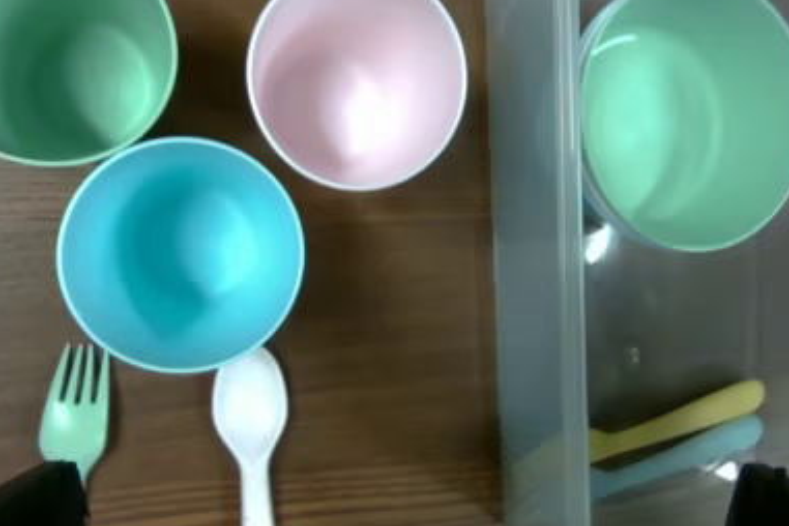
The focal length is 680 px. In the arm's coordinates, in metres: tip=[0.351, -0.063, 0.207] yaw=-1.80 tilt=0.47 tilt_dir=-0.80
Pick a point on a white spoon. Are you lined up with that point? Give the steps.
White spoon: at (249, 404)
Spot straight below the gripper: (278, 301)
Error right in the picture: about -0.014 m
Error up in the picture: about -0.046 m
Picture right, in the arm's axes = (cos(yaw), sin(yaw)) = (cos(-1.80), sin(-1.80)) = (-0.227, -0.974)
Picture up, in the arm's axes = (-sin(yaw), cos(yaw)) = (0.974, -0.227)
Move = error right * picture right + error up * picture up = -0.014 * (-0.227, -0.974) + (-0.046) * (0.974, -0.227) = (-0.042, 0.024) m
Goal = tip + move = (0.351, -0.063) + (-0.042, 0.024) = (0.309, -0.039) m
Distance to move = sqrt((-0.042)^2 + 0.024^2) = 0.048 m
Lined up (within 0.02 m)? 0.048 >= 0.02, so no
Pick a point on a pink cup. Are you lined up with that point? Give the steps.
Pink cup: at (355, 52)
Spot straight below the gripper: (278, 301)
Error right in the picture: about 0.033 m
Error up in the picture: about 0.111 m
Picture right, in the arm's axes = (cos(yaw), sin(yaw)) = (cos(-1.80), sin(-1.80)) = (-0.227, -0.974)
Picture up, in the arm's axes = (-sin(yaw), cos(yaw)) = (0.974, -0.227)
Move = error right * picture right + error up * picture up = 0.033 * (-0.227, -0.974) + 0.111 * (0.974, -0.227) = (0.101, -0.057) m
Goal = tip + move = (0.351, -0.063) + (0.101, -0.057) = (0.452, -0.120) m
Distance to move = sqrt(0.101^2 + (-0.057)^2) = 0.116 m
Lined up (within 0.02 m)? 0.116 >= 0.02, so no
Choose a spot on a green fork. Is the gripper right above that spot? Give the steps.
Green fork: at (73, 423)
Spot straight below the gripper: (278, 301)
Error right in the picture: about -0.086 m
Error up in the picture: about -0.049 m
Picture right, in the arm's axes = (cos(yaw), sin(yaw)) = (cos(-1.80), sin(-1.80)) = (-0.227, -0.974)
Picture up, in the arm's axes = (-sin(yaw), cos(yaw)) = (0.974, -0.227)
Move = error right * picture right + error up * picture up = -0.086 * (-0.227, -0.974) + (-0.049) * (0.974, -0.227) = (-0.028, 0.095) m
Goal = tip + move = (0.351, -0.063) + (-0.028, 0.095) = (0.323, 0.032) m
Distance to move = sqrt((-0.028)^2 + 0.095^2) = 0.099 m
Lined up (within 0.02 m)? 0.099 >= 0.02, so no
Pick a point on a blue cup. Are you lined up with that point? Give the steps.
Blue cup: at (181, 235)
Spot straight below the gripper: (278, 301)
Error right in the picture: about -0.042 m
Error up in the picture: about 0.030 m
Picture right, in the arm's axes = (cos(yaw), sin(yaw)) = (cos(-1.80), sin(-1.80)) = (-0.227, -0.974)
Picture up, in the arm's axes = (-sin(yaw), cos(yaw)) = (0.974, -0.227)
Move = error right * picture right + error up * picture up = -0.042 * (-0.227, -0.974) + 0.030 * (0.974, -0.227) = (0.039, 0.034) m
Goal = tip + move = (0.351, -0.063) + (0.039, 0.034) = (0.390, -0.029) m
Distance to move = sqrt(0.039^2 + 0.034^2) = 0.052 m
Lined up (within 0.02 m)? 0.052 >= 0.02, so no
